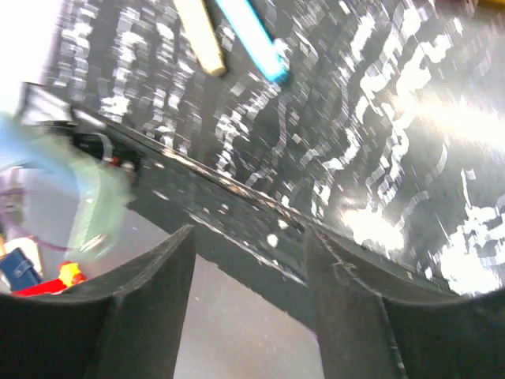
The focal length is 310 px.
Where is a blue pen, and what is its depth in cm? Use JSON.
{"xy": [271, 70], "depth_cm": 39.4}
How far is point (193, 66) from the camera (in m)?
0.484
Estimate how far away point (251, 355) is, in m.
0.471
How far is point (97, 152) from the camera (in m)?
0.537
